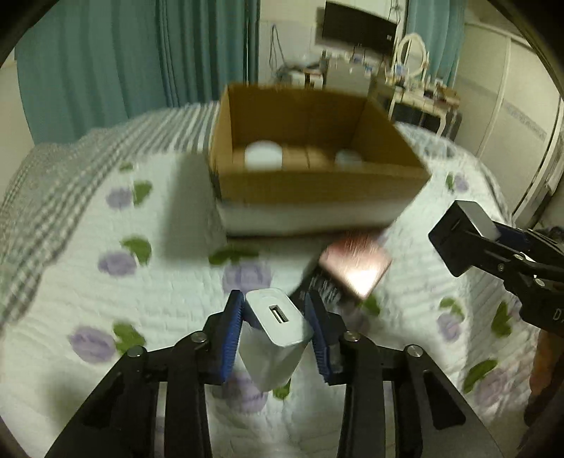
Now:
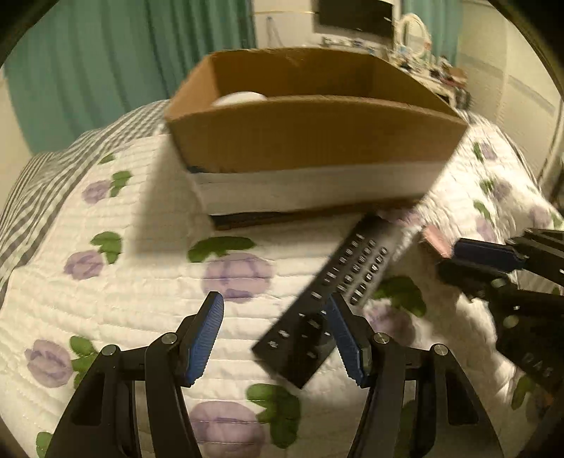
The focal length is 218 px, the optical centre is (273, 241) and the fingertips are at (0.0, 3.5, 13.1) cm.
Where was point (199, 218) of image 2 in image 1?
[215, 230]
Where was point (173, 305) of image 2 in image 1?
[202, 300]
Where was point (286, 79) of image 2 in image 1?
[291, 116]
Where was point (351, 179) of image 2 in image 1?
[334, 213]
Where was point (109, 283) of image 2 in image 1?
[144, 280]
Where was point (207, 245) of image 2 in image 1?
[224, 251]
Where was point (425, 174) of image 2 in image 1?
[393, 209]
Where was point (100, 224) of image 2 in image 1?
[127, 228]
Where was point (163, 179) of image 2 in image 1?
[182, 192]
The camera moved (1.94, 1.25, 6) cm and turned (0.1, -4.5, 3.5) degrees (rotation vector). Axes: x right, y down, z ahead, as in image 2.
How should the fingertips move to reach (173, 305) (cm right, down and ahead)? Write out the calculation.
In image 1: (202, 300)
Lens distortion: too large to triangulate
Depth ≈ 13.6 cm
Right of the camera ≈ -7.0 cm
Down from the camera ≈ 4.5 cm
From the fingertips = (right, down, depth) - fingertips = (-7.0, 4.5, 13.6) - (0.0, 3.5, 13.1) = (-7.0, 1.0, 0.5) cm
Is that point where the fingertips would close? no
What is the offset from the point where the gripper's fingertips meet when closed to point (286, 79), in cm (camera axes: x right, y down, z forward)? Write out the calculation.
In image 1: (291, 116)
Lens distortion: too large to triangulate
Depth ≈ 22.0 cm
Right of the camera ≈ 1.6 cm
Down from the camera ≈ -20.7 cm
From the fingertips = (right, down, depth) - fingertips = (1.6, -20.7, 22.0) - (0.0, 3.5, 13.1) = (1.6, -24.2, 8.9) cm
Is that point where the fingertips would close? no
